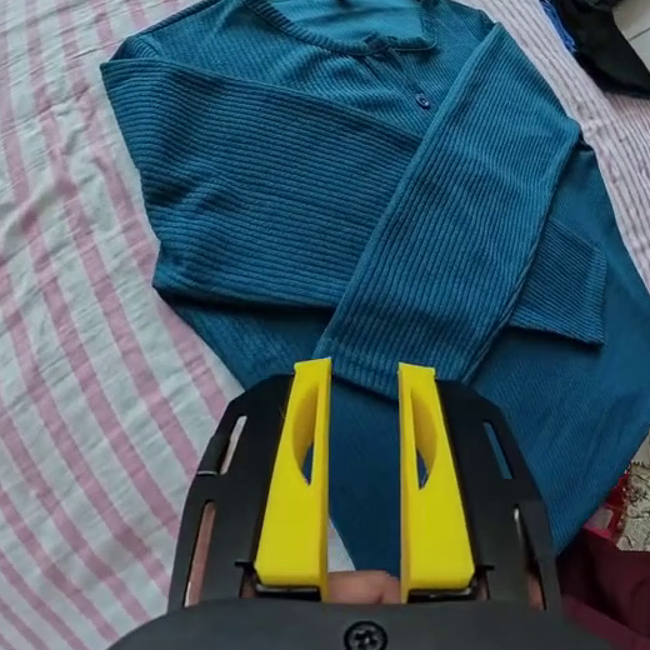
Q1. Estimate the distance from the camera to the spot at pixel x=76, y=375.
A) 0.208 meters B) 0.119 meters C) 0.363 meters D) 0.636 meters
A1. A

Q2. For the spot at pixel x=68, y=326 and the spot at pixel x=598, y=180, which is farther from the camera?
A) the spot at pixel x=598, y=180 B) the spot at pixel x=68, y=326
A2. A

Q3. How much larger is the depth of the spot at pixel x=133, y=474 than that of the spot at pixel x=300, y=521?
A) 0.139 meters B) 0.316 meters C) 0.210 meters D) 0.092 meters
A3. A

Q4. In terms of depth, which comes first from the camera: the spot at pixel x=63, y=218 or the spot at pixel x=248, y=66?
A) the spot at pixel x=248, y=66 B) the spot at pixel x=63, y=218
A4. B

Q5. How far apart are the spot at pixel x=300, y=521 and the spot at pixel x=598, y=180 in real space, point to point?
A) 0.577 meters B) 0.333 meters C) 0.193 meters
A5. A

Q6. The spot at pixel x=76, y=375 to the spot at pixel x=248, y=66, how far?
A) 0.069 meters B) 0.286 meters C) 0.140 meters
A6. B

